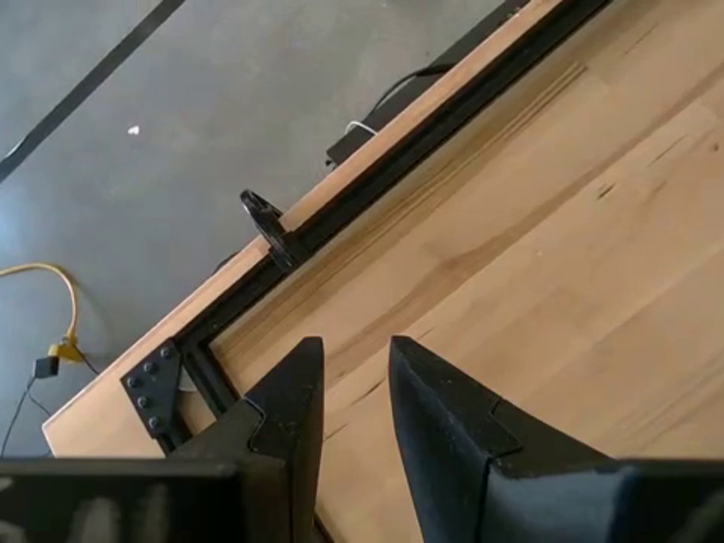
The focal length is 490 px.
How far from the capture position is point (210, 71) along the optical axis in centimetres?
151.5

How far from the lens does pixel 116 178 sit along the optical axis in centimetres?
152.7

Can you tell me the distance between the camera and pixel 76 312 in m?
1.475

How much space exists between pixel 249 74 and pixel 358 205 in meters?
1.259

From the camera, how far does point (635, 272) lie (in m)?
0.355

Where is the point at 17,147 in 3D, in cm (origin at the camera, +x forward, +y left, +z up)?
(165.7, 125.2, 45.4)

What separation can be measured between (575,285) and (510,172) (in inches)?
3.81

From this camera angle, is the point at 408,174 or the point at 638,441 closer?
the point at 638,441

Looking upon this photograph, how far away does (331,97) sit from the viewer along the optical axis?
140.3cm

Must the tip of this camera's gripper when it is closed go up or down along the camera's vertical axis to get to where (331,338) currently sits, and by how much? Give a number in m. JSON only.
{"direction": "down", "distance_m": 0.034}

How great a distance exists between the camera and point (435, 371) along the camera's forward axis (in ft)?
0.290

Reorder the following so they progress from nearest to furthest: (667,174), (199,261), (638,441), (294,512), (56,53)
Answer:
1. (294,512)
2. (638,441)
3. (667,174)
4. (199,261)
5. (56,53)

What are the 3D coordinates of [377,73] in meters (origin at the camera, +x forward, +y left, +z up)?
(1.384, -0.041, 0.558)

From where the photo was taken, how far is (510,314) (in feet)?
1.206

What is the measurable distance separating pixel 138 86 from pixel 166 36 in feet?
0.632

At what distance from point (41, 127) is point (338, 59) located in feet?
3.628

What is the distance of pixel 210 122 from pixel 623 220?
1366 millimetres

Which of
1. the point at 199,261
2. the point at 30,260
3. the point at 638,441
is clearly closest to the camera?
the point at 638,441

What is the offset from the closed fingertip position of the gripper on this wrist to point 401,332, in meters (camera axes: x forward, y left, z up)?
(0.273, -0.030, -0.027)

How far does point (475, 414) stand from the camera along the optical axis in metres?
0.072

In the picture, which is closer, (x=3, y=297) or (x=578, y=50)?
(x=578, y=50)

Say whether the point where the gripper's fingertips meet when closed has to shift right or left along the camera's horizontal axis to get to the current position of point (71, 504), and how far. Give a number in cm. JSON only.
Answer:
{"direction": "left", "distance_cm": 2.1}

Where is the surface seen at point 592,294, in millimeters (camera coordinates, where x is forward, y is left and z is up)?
(358, -161, -17)

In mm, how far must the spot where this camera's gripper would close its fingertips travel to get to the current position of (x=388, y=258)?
287

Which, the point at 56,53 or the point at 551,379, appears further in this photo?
the point at 56,53

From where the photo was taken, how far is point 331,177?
1.342 feet

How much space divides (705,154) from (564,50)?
12.5 cm
